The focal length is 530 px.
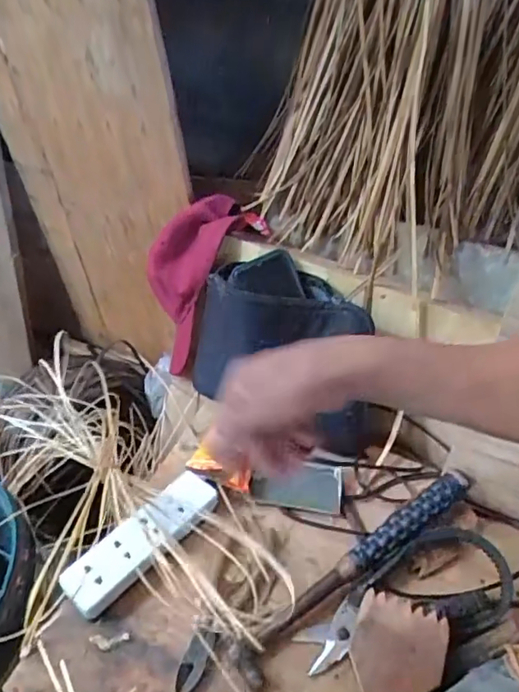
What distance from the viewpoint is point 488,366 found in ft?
1.288

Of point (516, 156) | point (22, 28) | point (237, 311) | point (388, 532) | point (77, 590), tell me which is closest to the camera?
point (77, 590)

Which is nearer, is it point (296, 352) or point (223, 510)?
point (296, 352)

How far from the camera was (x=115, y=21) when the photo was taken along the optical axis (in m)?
0.672

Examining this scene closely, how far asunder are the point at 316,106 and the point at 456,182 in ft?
0.690

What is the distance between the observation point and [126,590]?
0.499m

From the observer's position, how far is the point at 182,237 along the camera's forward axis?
2.389 feet

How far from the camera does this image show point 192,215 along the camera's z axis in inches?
28.25

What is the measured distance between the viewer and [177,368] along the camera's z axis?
78.1 cm

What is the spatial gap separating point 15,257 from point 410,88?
30.39 inches

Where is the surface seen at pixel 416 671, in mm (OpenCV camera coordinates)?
(133, 274, 449)

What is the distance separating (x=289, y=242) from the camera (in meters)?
0.752

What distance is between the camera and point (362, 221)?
0.693m

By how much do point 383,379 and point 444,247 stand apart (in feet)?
1.232

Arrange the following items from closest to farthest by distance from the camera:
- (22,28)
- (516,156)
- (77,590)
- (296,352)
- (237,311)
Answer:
(296,352) < (77,590) < (237,311) < (516,156) < (22,28)

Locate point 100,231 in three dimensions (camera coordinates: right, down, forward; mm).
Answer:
(-288, -208, 966)

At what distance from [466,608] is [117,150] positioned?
77.5cm

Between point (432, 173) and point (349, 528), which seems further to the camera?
point (432, 173)

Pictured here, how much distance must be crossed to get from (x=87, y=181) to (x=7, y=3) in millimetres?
260

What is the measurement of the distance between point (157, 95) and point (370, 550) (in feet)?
2.070

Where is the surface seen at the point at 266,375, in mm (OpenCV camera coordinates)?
(5, 21, 379)

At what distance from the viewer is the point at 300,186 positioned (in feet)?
2.375

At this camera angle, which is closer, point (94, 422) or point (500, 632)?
point (500, 632)
